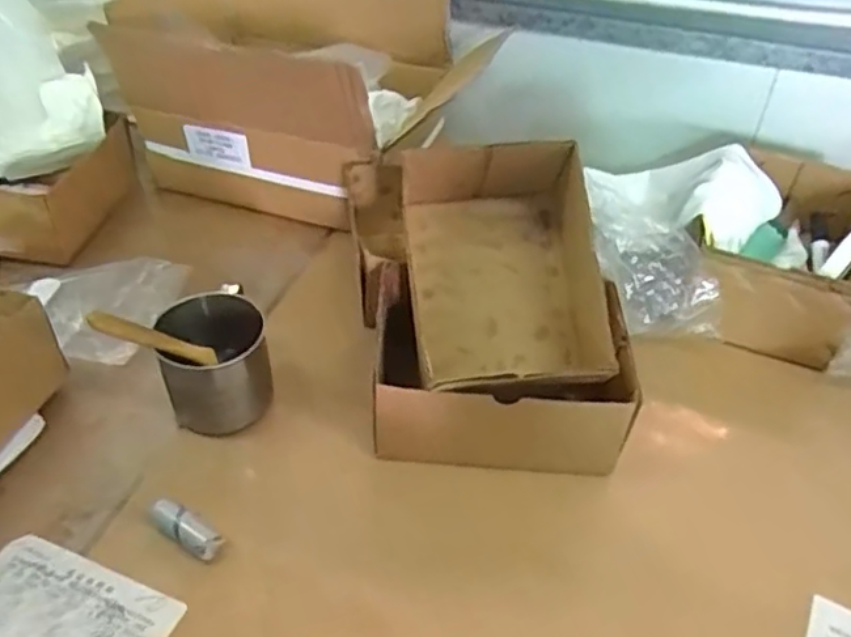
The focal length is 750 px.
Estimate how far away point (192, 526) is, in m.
0.542
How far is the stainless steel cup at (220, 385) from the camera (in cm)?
63.8
